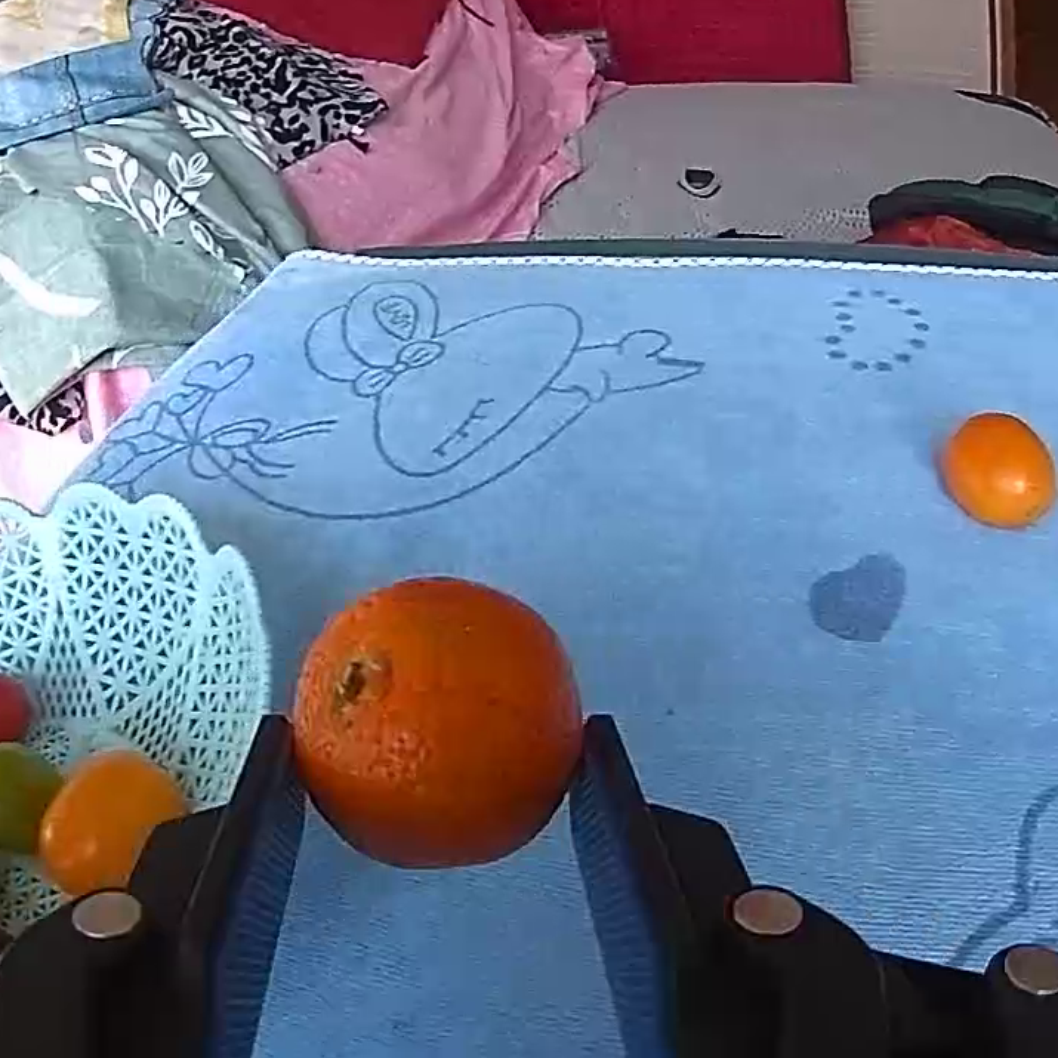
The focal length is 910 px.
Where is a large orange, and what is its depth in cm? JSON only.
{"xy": [435, 711], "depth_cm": 10.1}
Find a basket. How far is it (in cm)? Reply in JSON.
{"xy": [130, 631], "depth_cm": 28.5}
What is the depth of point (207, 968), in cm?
7.0
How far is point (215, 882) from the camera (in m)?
0.080
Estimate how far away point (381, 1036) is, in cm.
18.9
